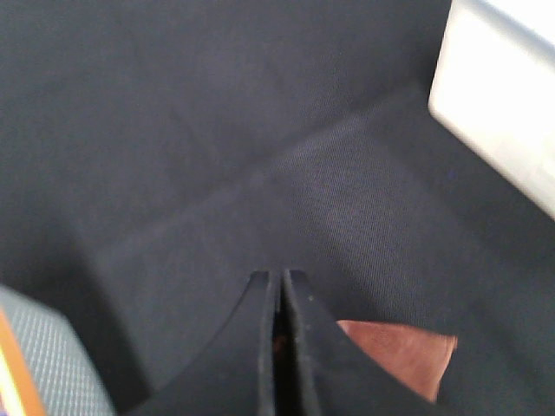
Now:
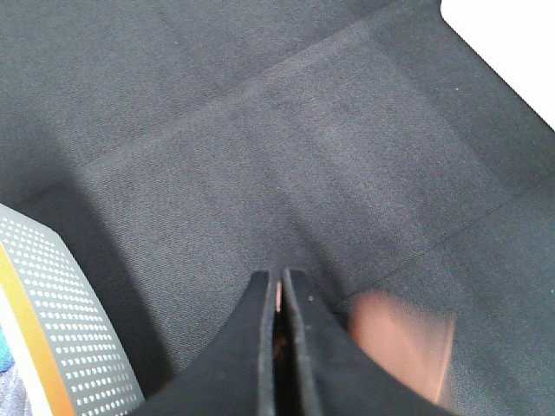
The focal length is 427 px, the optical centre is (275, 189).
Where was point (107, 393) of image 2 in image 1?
out of view
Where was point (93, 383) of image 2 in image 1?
out of view
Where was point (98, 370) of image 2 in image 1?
out of view
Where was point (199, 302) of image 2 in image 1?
hidden
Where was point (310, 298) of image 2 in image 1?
on the gripper
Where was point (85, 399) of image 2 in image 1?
out of view
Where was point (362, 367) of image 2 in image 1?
on the gripper
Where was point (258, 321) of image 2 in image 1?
on the gripper
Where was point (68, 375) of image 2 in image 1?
out of view
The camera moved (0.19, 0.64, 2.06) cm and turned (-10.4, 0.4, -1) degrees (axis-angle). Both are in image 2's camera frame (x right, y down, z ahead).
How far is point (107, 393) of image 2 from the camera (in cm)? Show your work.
Same point in image 1: out of view, so can't triangulate
Depth ≈ 34.9 cm
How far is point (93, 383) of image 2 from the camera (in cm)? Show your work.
Same point in image 1: out of view, so can't triangulate
Depth ≈ 33.5 cm
